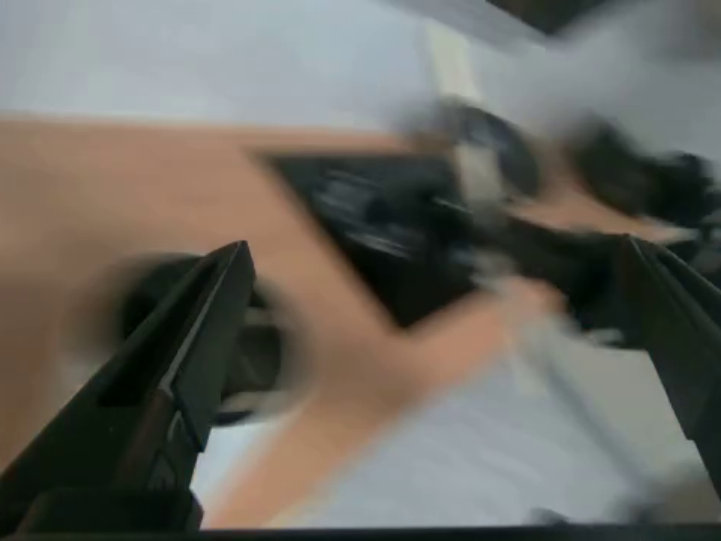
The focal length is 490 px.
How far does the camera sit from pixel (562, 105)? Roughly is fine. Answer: 159 centimeters
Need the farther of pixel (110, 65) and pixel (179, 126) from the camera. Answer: pixel (179, 126)
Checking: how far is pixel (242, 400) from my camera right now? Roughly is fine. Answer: 32 centimeters
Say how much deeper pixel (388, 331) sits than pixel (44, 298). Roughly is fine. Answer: 26 centimeters
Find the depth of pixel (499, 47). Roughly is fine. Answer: 117 centimeters
